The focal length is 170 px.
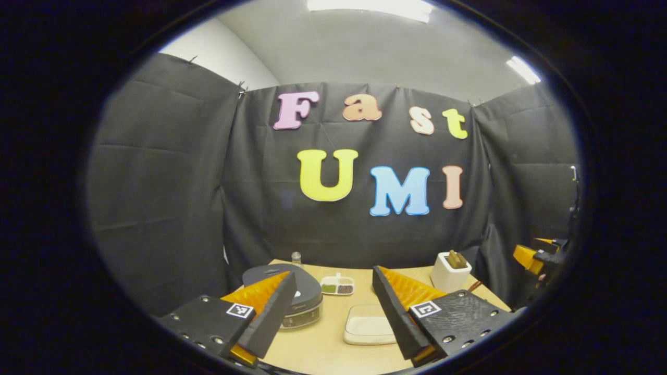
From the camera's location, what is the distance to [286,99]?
102.0 cm

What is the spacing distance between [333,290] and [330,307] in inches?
5.01

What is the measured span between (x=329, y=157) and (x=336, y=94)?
0.555 meters

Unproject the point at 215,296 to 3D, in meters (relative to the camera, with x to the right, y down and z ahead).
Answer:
(-0.760, 0.766, 0.652)

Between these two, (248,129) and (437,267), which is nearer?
(437,267)

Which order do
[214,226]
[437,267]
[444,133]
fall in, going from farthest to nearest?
1. [444,133]
2. [214,226]
3. [437,267]

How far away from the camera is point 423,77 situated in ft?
4.267

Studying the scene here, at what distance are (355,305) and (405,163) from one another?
3.050 feet

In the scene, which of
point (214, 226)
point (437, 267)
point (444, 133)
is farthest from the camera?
point (444, 133)

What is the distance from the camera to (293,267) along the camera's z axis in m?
0.570

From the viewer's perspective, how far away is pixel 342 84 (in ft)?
3.272

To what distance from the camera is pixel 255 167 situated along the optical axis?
101.1 centimetres

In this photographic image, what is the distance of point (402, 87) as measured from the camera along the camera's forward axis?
3.179ft

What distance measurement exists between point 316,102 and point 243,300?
4.031ft

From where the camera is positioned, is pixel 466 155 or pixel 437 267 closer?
pixel 437 267

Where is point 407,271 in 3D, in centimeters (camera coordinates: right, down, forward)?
(45.2, 54.5, 83.6)

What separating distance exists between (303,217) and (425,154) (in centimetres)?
92.0

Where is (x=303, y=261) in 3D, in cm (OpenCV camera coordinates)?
(-19.6, 51.5, 99.6)

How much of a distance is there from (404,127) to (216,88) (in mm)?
1412

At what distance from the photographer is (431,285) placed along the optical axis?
63.3 cm

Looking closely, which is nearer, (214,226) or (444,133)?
(214,226)

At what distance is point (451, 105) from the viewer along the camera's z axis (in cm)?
92.4

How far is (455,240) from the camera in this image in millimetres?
919
